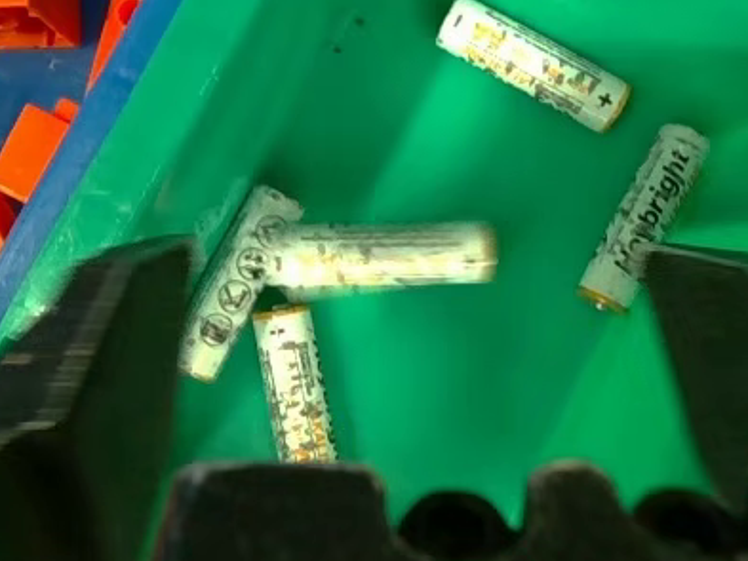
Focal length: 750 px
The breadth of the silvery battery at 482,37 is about 0.014 metres.
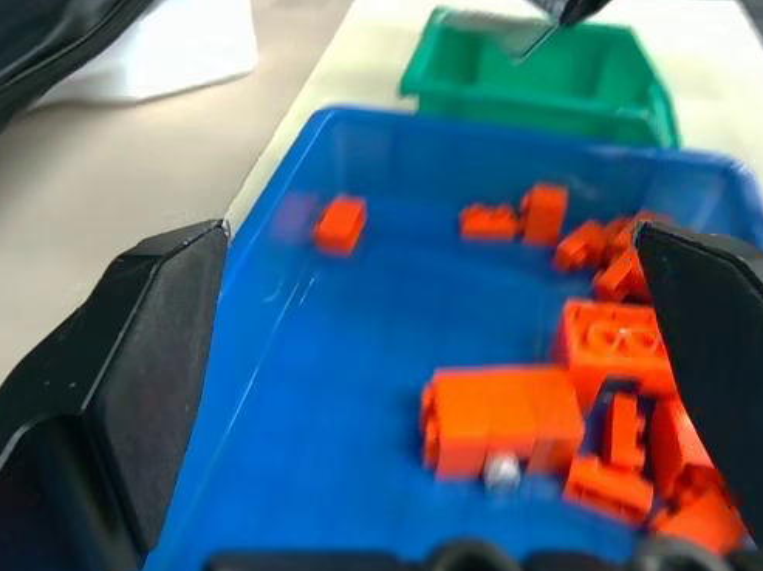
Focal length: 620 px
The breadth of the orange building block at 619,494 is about 0.017 metres.
